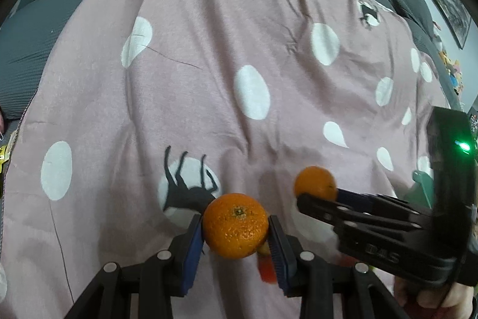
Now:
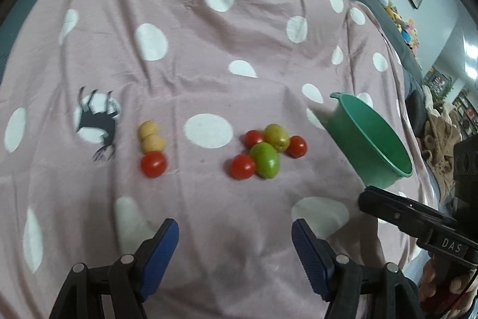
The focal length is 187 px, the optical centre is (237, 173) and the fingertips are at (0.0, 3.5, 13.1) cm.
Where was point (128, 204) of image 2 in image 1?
out of view
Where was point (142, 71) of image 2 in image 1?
[242, 131]
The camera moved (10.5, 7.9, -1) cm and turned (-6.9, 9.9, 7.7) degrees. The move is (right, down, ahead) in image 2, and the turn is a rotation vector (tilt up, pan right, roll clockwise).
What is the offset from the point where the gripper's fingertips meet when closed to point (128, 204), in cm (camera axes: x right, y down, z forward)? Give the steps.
Match in image 1: out of view, so can't triangulate
Estimated depth ≈ 13.1 cm
Right of the camera ≈ -8.8 cm
Down from the camera ≈ 2.6 cm
From the fingertips = (right, down, depth) - fingertips = (-8.8, 2.6, 13.1) - (0.0, 3.5, 13.1) = (-8.8, -0.9, 0.0) cm
Is that point where the fingertips would close? no
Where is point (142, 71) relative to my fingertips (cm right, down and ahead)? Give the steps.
Match in image 1: (242, 131)
Lens distortion: too large to triangulate
Estimated depth ≈ 22.8 cm
Right of the camera ≈ -14.5 cm
Down from the camera ≈ -15.4 cm
From the fingertips = (right, down, depth) - fingertips = (-14.5, -15.4, 22.8) - (0.0, 3.5, 13.1) = (-14.5, -18.9, 9.7) cm
Is that point where the fingertips would close? no
